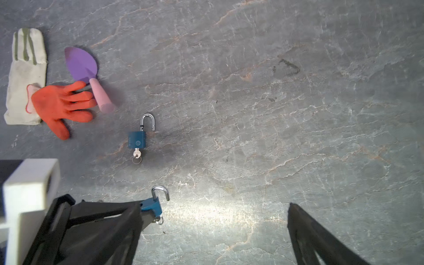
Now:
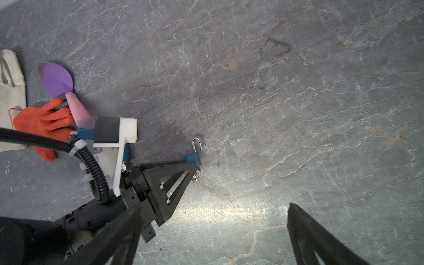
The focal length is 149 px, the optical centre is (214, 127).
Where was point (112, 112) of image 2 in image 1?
[133, 102]
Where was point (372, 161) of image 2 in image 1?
[355, 172]
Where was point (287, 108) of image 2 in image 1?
[291, 119]
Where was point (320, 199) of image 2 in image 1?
[311, 199]
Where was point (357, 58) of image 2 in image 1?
[351, 87]
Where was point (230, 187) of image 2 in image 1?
[235, 182]
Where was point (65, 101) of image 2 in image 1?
[87, 85]
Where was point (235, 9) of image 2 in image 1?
[256, 30]
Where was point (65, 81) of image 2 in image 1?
[89, 66]
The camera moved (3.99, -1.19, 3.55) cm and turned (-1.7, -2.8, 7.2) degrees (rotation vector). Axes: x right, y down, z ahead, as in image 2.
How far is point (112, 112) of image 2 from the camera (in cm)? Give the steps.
Same point in image 1: (133, 102)
Lens distortion: small
With the camera's turn undone = (133, 102) rotated by (1.7, 2.8, -7.2) degrees = (139, 108)
Parallax in x = 139 - 112 = 27 px
Pixels from centre = 139 - 214 = -75 px
Depth = (focal length * move right - pixels from centre * move ahead) / parallax = (149 * 3.99 - (-75) * 3.55) / 27 = (594.51 - (-266.25)) / 27 = 860.76 / 27 = 31.9 cm
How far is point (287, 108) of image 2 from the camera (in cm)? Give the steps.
Same point in image 1: (291, 119)
Lens distortion: small
With the camera's turn undone = (291, 119) rotated by (1.7, 2.8, -7.2) degrees = (299, 104)
Parallax in x = 299 - 287 = 12 px
Pixels from centre = 299 - 214 = 85 px
Depth = (focal length * move right - pixels from centre * move ahead) / parallax = (149 * 3.99 - 85 * 3.55) / 12 = (594.51 - 301.75) / 12 = 292.76 / 12 = 24.4 cm
